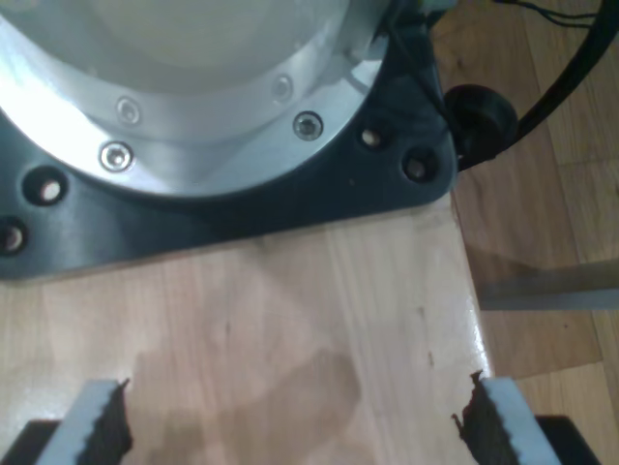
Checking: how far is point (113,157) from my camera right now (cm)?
About 16.1 centimeters
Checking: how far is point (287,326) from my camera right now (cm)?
About 17.6 centimeters
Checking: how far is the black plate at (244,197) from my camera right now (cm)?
About 17.2 centimeters
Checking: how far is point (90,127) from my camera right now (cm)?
About 16.0 centimeters
